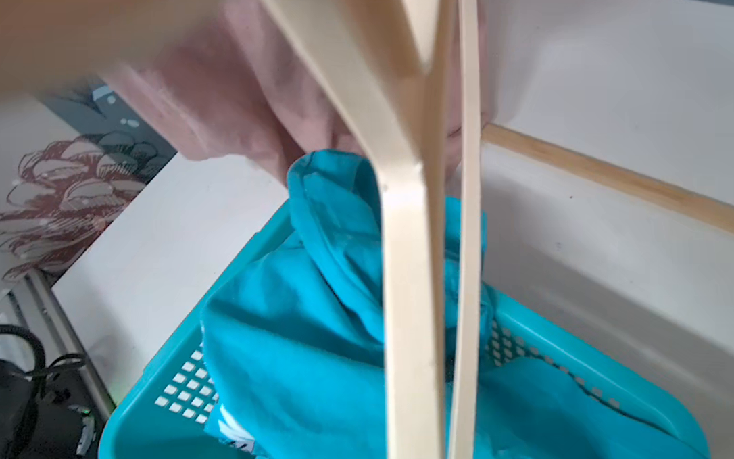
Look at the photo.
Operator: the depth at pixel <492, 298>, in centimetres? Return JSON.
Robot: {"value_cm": 28.5}
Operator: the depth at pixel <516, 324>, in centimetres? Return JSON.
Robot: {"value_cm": 27.6}
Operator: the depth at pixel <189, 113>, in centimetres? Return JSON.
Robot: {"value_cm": 43.1}
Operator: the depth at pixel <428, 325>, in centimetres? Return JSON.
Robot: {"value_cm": 6.1}
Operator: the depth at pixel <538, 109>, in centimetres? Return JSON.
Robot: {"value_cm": 48.4}
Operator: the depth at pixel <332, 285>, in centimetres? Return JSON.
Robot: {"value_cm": 25.2}
